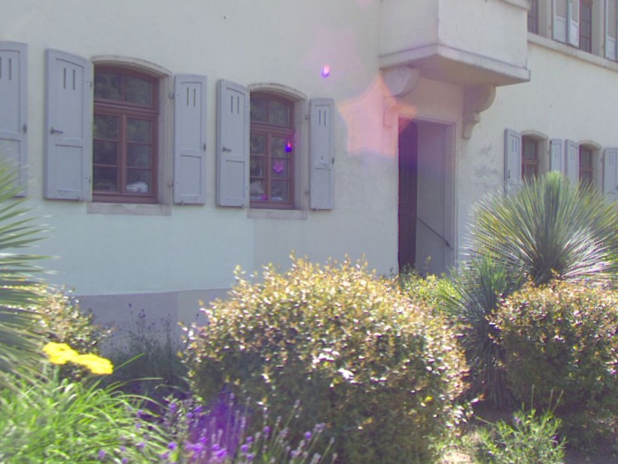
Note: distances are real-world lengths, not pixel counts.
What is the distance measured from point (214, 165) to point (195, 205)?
56 centimetres

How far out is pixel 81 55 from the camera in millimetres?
7319

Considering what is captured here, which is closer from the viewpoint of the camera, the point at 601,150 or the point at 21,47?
the point at 21,47

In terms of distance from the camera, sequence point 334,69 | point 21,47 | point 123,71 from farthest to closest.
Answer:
point 334,69, point 123,71, point 21,47

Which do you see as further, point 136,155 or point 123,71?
point 136,155

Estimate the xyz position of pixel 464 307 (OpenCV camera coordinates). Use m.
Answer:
(1.11, 0.52, 5.36)

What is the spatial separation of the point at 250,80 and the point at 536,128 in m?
6.87

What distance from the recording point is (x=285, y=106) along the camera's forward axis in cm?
985

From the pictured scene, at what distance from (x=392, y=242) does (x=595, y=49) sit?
7.74 m

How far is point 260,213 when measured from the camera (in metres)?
9.14

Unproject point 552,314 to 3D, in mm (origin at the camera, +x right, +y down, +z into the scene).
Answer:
(1426, 468, 4438)

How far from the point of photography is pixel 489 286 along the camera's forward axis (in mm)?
5509

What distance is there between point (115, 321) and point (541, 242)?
4.38 meters

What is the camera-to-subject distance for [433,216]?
41.0 feet

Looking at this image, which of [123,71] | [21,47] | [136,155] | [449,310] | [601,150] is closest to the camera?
[449,310]

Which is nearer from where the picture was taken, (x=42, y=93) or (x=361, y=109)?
(x=42, y=93)

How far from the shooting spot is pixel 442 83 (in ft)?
38.6

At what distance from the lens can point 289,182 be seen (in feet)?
32.1

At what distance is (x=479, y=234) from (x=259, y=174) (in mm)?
4032

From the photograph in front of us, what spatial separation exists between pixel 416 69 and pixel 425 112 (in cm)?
110

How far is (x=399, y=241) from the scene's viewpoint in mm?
11070

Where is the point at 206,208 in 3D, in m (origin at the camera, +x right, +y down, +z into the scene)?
(-1.22, -0.27, 8.53)

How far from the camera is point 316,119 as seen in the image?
9.72 metres
